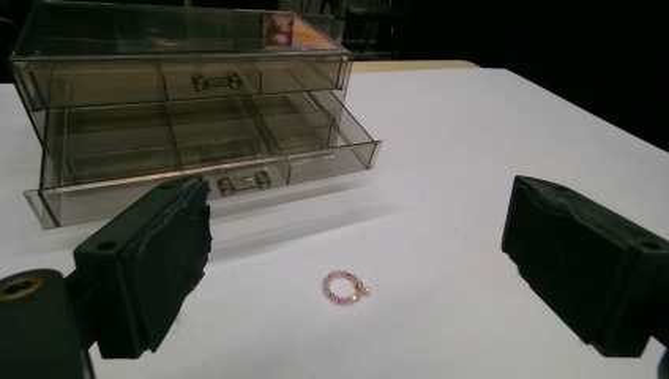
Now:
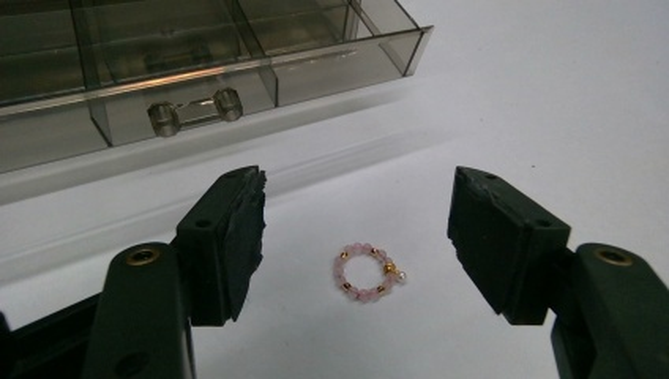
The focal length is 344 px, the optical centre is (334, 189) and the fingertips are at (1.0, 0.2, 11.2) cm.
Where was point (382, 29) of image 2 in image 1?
[353, 140]
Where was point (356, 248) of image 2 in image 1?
[338, 273]
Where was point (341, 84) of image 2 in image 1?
[327, 172]
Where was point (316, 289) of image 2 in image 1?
[311, 296]
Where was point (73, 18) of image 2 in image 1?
[166, 130]
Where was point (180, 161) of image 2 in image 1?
[220, 219]
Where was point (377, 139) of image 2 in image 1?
[351, 209]
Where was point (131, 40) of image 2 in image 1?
[197, 143]
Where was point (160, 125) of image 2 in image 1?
[224, 190]
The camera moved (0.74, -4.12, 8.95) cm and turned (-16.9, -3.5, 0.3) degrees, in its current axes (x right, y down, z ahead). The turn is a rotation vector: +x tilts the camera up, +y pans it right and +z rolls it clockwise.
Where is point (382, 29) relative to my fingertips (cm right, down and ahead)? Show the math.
In image 1: (353, 140)
Lens distortion: small
With the camera's turn undone = (353, 140) rotated by (16.9, 3.5, -0.3) degrees = (377, 28)
Shift in x = 377 - 382 = -5 px, too small to triangulate
Estimated depth ~ 18.7 cm
Right of the camera = (x - centre x) * depth / focal length = (382 - 334) * 18.7 / 344 = 2.6 cm
Down from the camera = (y - centre y) * depth / focal length = (29 - 189) * 18.7 / 344 = -8.7 cm
From the fingertips = (right, down, depth) - fingertips = (2.6, -8.7, 18.7) - (1.0, 0.2, 11.2) = (1.6, -8.9, 7.5) cm
Would closing now pinch that exact spot? no
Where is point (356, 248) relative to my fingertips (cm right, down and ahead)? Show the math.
In image 1: (338, 273)
Lens distortion: small
With the camera's turn undone = (338, 273) rotated by (16.9, 3.5, -0.3) degrees = (359, 170)
Shift in y = 170 - 248 = -78 px
Pixels from centre = 170 - 189 = -19 px
Depth = (focal length * move down - pixels from centre * move ahead) / shift = (344 * (-4.12) - (-19) * 8.95) / (-78) = (-1417.28 - (-170.05)) / (-78) = -1247.23 / (-78) = 16.0 cm
Right of the camera = (x - centre x) * depth / focal length = (356 - 334) * 16.0 / 344 = 1.0 cm
Down from the camera = (y - centre y) * depth / focal length = (248 - 189) * 16.0 / 344 = 2.7 cm
From the fingertips = (right, down, depth) - fingertips = (1.0, 2.7, 16.0) - (1.0, 0.2, 11.2) = (0.0, 2.5, 4.8) cm
Would closing now pinch that exact spot? no
